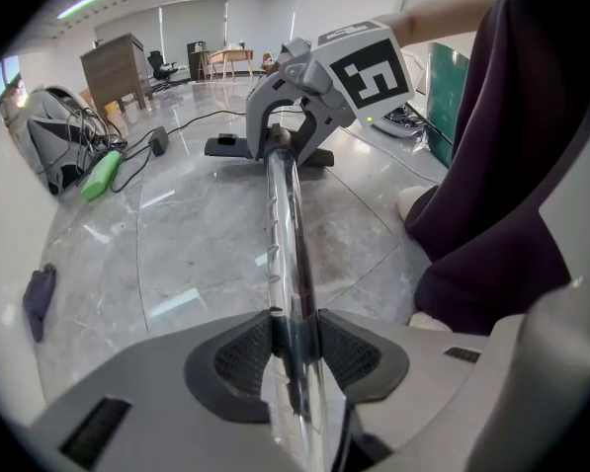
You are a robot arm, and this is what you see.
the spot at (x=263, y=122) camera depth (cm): 14.6
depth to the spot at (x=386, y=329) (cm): 6.6
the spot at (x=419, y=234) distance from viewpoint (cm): 22.4
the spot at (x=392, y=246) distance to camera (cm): 23.6
